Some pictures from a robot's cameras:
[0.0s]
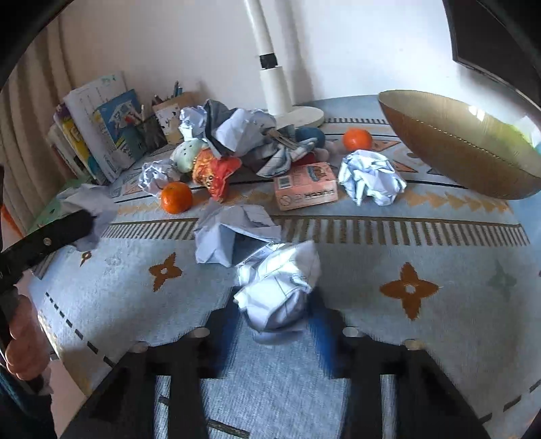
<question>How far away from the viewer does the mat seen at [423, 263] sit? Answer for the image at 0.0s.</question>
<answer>12.3 cm.</answer>
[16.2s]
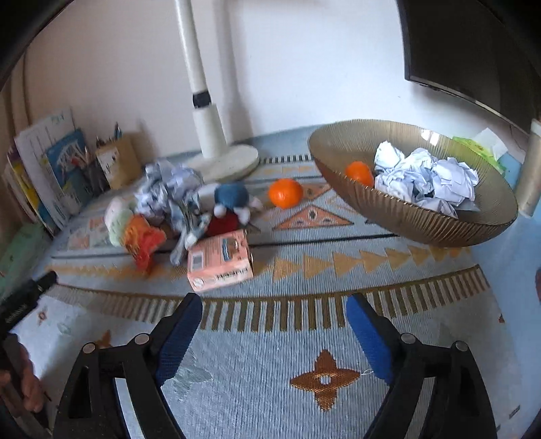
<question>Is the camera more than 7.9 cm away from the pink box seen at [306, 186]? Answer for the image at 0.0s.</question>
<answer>Yes.</answer>
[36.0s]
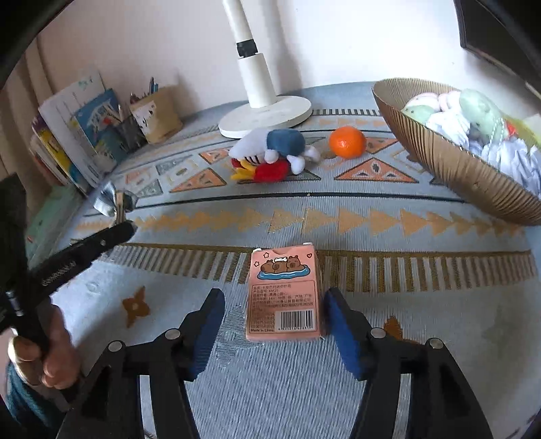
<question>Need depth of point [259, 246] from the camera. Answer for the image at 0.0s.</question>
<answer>16.7 cm.</answer>
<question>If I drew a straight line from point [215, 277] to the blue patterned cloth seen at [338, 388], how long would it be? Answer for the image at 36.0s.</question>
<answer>11.5 cm.</answer>
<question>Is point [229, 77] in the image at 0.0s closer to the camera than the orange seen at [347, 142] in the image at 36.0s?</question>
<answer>No.</answer>
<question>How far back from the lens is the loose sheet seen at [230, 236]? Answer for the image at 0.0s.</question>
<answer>15.0 cm.</answer>
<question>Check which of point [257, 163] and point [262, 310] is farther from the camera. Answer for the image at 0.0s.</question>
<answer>Point [257, 163].</answer>
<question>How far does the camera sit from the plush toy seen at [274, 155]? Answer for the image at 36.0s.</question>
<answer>18.6 cm.</answer>
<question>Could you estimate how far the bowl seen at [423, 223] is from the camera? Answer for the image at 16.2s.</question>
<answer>11.7 cm.</answer>
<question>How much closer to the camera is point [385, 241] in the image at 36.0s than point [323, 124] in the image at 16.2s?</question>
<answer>24.7 cm.</answer>
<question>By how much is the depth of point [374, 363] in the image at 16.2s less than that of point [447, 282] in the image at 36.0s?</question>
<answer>3.6 cm.</answer>
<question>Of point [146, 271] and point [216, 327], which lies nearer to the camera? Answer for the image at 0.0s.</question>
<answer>Point [216, 327].</answer>
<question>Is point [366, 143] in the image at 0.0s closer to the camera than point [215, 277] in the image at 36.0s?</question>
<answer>No.</answer>
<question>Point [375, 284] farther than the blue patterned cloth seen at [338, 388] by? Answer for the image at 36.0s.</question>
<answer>3.1 cm.</answer>
